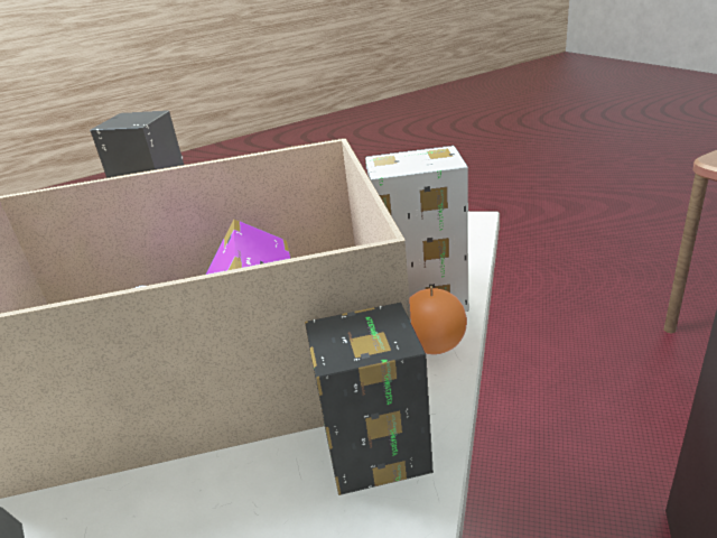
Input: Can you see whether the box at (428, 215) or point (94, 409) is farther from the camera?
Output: box at (428, 215)
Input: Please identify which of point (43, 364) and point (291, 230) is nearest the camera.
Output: point (43, 364)
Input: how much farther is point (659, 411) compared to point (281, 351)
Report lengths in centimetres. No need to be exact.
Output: 81
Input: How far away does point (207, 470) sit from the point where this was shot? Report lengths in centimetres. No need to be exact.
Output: 49
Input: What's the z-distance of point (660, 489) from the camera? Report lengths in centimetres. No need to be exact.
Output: 111
